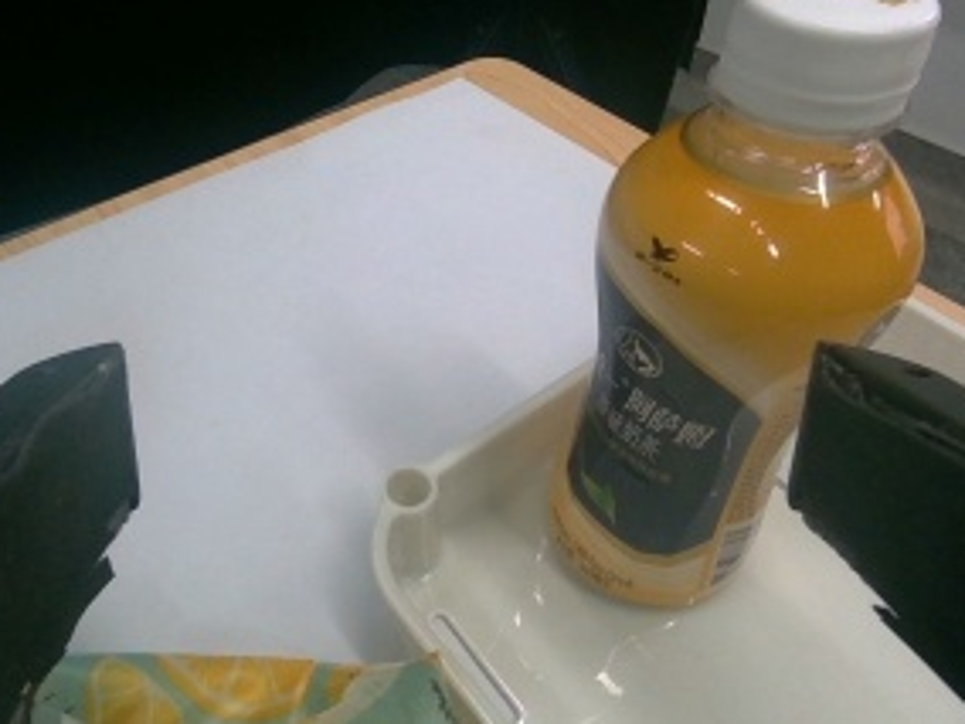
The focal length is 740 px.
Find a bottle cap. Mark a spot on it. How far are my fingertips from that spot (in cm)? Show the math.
Where the fingertips would meet: at (457, 375), depth: about 11.2 cm
Bottle cap: at (823, 52), depth: about 11.4 cm
Forward = object depth - fingertip depth = 11.4 - 11.2 = 0.2 cm
Right of the fingertips: about 5.7 cm
Down from the fingertips: about -5.0 cm
Total distance = sqrt(forward^2 + right^2 + down^2) = sqrt(0.2^2 + 5.7^2 + (-5.0)^2) = 7.6 cm
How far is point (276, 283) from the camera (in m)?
0.326
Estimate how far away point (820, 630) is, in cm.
21.4
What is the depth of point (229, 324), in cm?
31.0
